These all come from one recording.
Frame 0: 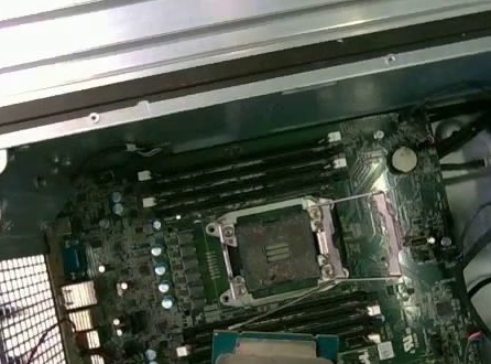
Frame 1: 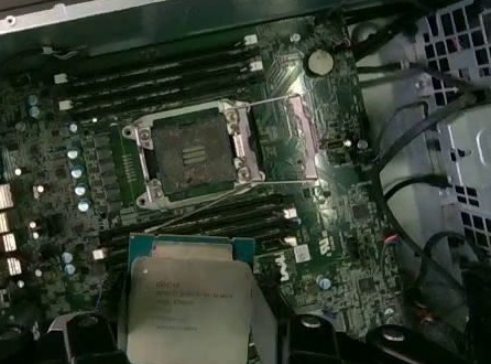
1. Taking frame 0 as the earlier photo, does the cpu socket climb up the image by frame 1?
yes
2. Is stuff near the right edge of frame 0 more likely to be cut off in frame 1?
no
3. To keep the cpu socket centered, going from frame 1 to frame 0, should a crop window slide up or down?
down
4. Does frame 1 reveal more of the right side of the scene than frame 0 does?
yes
